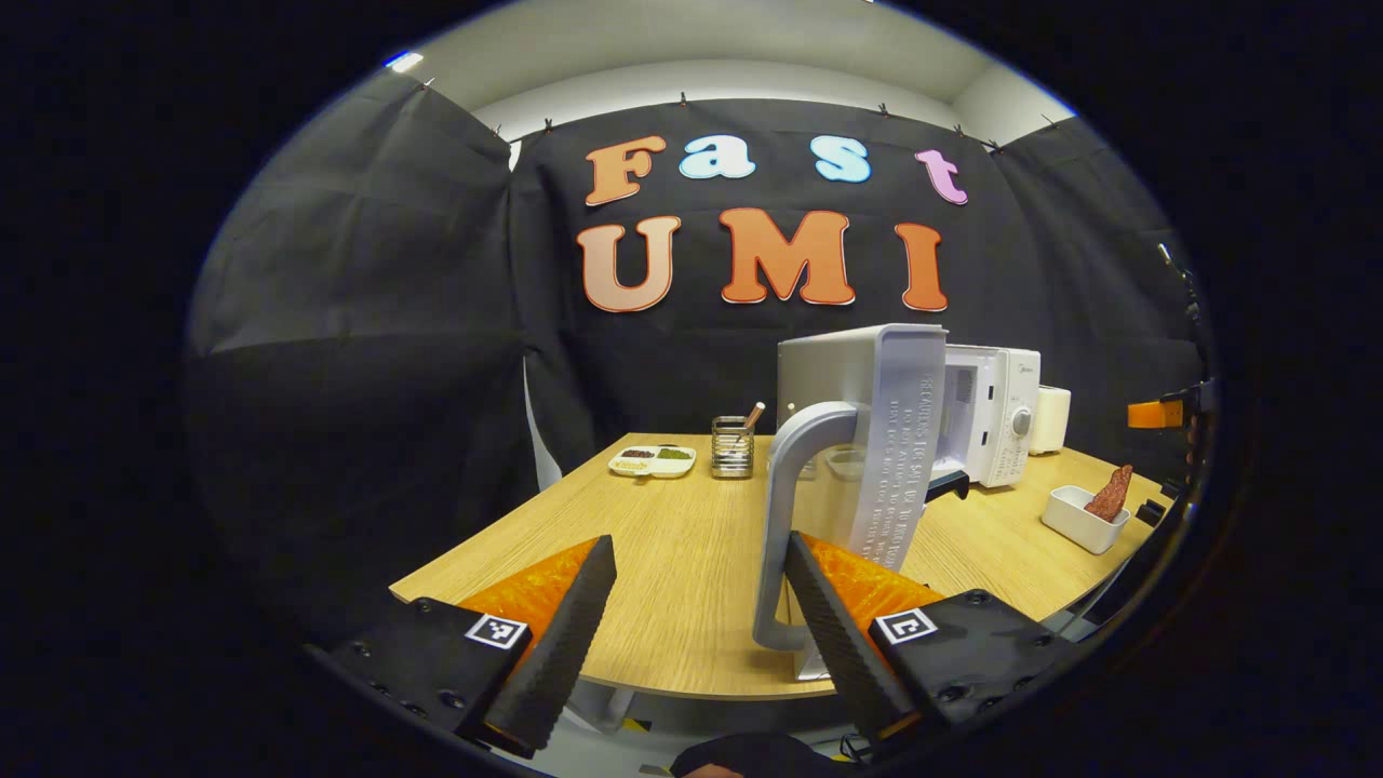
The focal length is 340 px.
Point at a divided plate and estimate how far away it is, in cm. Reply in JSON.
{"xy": [652, 461], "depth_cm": 67.2}
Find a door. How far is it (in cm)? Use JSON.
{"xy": [902, 442], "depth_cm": 11.7}
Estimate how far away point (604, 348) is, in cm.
102.2
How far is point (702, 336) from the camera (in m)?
0.95
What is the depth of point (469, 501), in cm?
77.4
